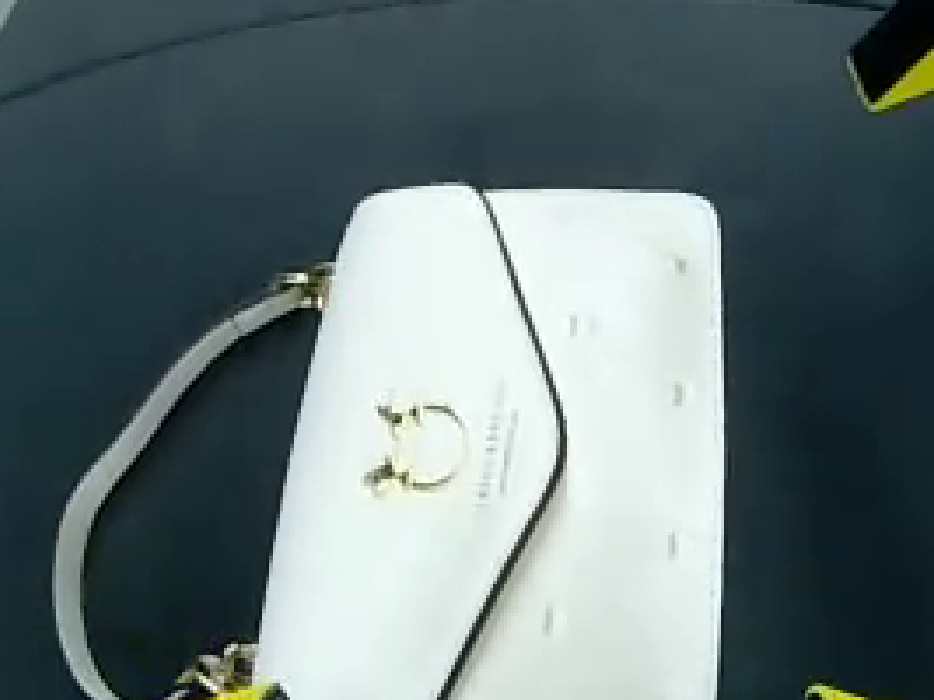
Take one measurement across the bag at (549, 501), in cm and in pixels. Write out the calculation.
True size ≈ 13.1 cm
Endpoints: (288, 485), (721, 512)
Apparent size = √((721 − 288)² + (512 − 485)²) = 434 px
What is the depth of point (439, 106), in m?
0.341
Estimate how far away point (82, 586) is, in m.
0.259
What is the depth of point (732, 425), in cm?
28.2
